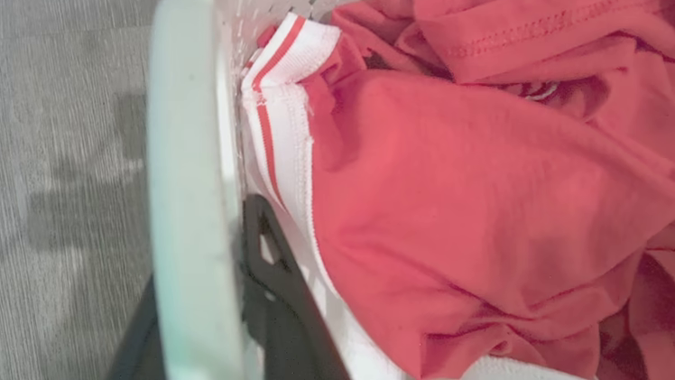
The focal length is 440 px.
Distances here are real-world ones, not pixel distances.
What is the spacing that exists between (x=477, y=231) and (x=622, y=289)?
0.245 ft

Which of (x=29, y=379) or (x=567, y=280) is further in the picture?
(x=29, y=379)

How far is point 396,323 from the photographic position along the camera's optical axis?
172mm

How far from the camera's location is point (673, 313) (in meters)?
0.208

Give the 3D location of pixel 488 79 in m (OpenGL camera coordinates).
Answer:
(0.054, 0.040, -0.173)

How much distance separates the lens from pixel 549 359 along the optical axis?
0.202 meters

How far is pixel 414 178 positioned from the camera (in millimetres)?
166

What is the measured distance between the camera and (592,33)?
166mm

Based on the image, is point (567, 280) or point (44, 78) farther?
point (44, 78)

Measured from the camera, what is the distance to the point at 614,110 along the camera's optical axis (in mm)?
179

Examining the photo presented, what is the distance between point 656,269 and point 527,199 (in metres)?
0.080

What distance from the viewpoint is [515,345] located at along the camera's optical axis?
0.635 ft

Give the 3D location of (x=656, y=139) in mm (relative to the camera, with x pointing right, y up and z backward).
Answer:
(118, 20, -190)

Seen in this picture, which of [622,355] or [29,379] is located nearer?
[622,355]

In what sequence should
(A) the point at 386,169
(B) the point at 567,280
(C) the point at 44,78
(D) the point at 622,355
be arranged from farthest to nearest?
(C) the point at 44,78, (D) the point at 622,355, (B) the point at 567,280, (A) the point at 386,169

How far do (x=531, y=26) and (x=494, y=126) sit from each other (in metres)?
0.036

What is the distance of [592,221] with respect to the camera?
0.177 m

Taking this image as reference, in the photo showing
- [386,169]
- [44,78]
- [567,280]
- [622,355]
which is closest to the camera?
[386,169]

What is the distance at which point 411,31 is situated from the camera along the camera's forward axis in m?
0.170

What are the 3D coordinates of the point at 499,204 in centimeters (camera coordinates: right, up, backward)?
(5.6, -0.5, -17.3)

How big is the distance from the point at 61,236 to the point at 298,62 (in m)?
0.266

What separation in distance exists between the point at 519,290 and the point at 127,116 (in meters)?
0.286

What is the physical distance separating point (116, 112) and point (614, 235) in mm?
313
